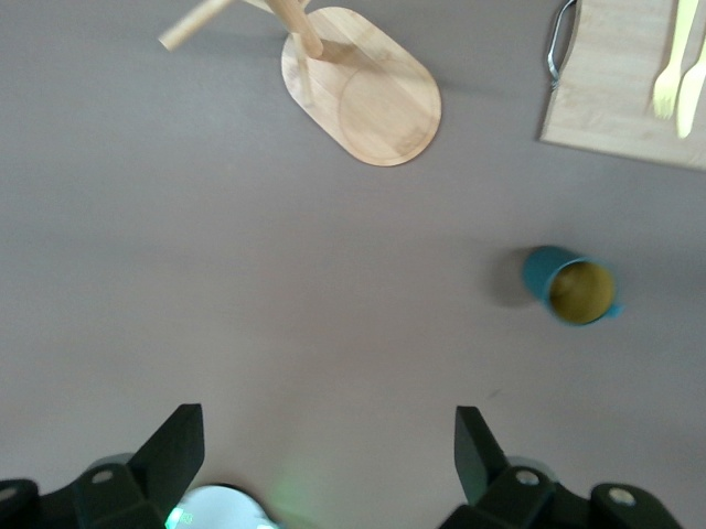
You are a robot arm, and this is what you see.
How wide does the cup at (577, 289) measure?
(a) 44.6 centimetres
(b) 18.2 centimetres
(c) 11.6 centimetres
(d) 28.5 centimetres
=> (c) 11.6 centimetres
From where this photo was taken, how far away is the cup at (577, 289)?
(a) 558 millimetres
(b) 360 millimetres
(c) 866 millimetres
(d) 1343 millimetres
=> (a) 558 millimetres
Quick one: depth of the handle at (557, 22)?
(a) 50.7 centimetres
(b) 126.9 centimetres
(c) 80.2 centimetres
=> (a) 50.7 centimetres
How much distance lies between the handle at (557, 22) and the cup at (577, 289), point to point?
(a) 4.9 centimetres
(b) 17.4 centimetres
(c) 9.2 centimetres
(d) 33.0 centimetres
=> (d) 33.0 centimetres
